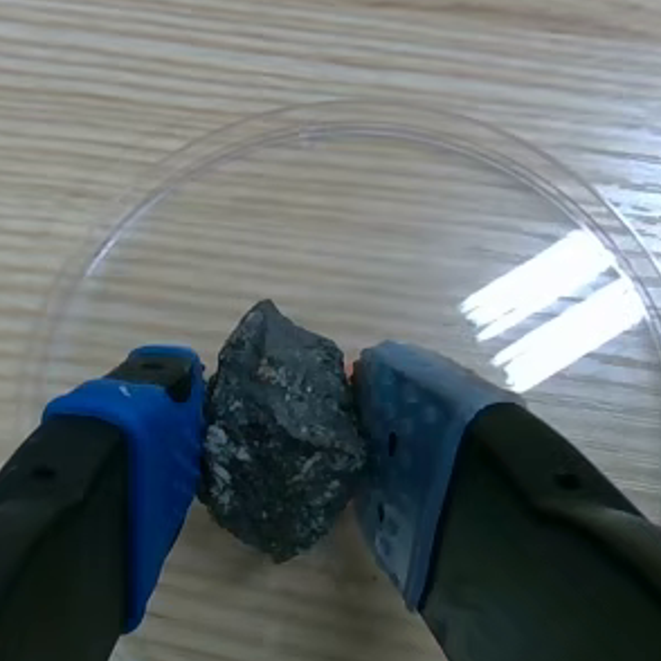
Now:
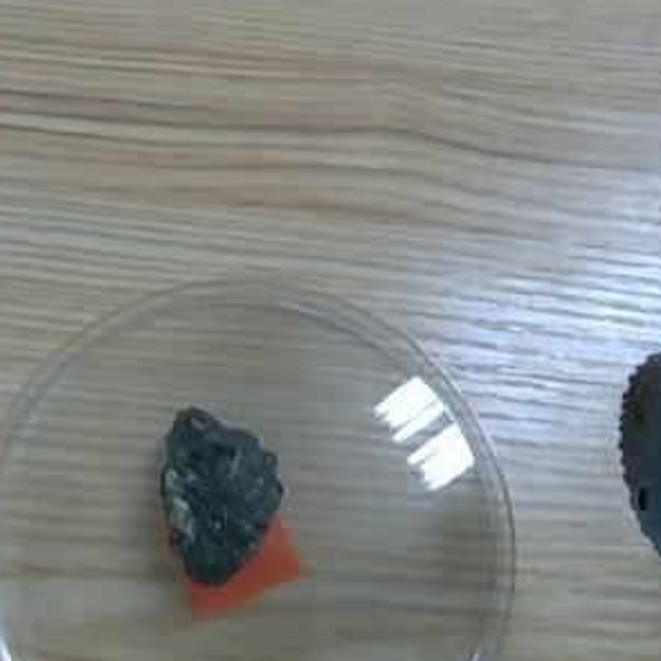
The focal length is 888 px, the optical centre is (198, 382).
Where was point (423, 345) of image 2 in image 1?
[603, 190]
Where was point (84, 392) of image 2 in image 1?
[164, 237]
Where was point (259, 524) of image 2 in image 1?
moved
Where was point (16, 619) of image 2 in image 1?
hidden
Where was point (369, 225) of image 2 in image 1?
[537, 35]
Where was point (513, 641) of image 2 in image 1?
out of view
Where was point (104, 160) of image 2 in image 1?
out of view
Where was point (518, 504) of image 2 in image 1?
out of view
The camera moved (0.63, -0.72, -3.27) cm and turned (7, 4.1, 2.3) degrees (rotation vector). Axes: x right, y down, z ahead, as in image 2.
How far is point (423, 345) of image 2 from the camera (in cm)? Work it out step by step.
Match in image 1: (603, 190)
Lens distortion: small
Without the rotation = (603, 190) rotated by (-7, -4.1, -2.3) degrees = (516, 291)
Shift in x = 516 − 423 = 93 px
Pixels from centre = 516 − 198 = 318 px
Depth = (focal length × move right − pixels from centre × move ahead) / shift = (888 × 0.63 − 318 × (-3.27)) / 93 = (559.44 − (-1039.86)) / 93 = 1599.3 / 93 = 17.2 cm
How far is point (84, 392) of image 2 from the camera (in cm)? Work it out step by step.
Match in image 1: (164, 237)
Lens distortion: small
Without the rotation = (164, 237) rotated by (-7, -4.1, -2.3) degrees = (97, 349)
Shift in y = 349 − 392 = -43 px
Pixels from centre = 349 − 382 = -33 px
Depth = (focal length × move down − pixels from centre × move ahead) / shift = (888 × (-0.72) − (-33) × (-3.27)) / (-43) = (-639.36 − 107.91) / (-43) = -747.27 / (-43) = 17.4 cm
